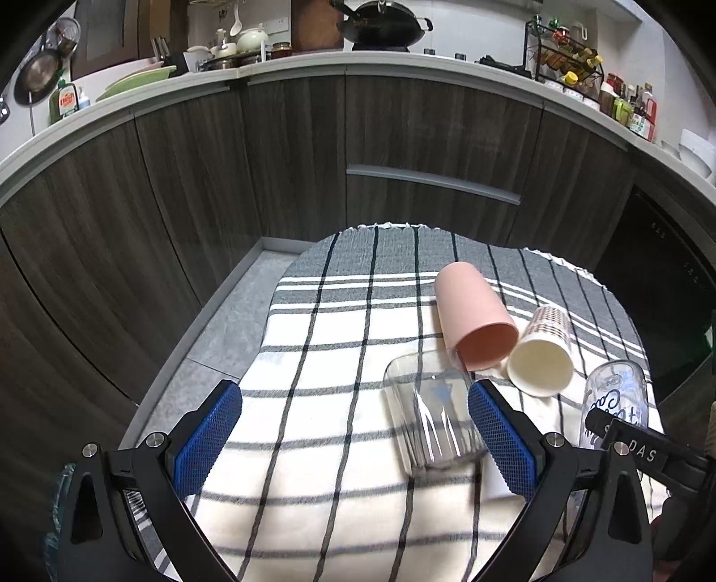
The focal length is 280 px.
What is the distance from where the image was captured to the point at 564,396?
0.759ft

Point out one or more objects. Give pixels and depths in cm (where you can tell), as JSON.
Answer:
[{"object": "glass", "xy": [429, 411]}, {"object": "cloth-covered tabletop", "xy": [313, 447], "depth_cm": 20.8}]

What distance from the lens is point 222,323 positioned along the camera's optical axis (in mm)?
923

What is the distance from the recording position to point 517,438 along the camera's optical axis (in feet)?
0.220

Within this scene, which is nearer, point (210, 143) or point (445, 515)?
point (445, 515)

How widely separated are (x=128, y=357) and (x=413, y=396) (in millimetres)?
731

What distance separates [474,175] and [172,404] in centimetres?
119.4

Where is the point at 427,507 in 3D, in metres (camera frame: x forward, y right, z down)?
(0.171, 0.058, 0.163)

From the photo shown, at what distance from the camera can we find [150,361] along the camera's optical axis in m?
0.622

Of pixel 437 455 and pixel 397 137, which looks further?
pixel 397 137

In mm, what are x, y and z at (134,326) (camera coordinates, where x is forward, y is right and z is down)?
(549, -580, 58)

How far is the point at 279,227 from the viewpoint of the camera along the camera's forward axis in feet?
3.581

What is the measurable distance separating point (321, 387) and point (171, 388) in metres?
0.763

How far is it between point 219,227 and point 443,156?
774 millimetres

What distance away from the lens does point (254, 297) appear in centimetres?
102.0

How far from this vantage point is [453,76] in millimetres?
534

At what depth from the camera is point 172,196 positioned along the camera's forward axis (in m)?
0.596
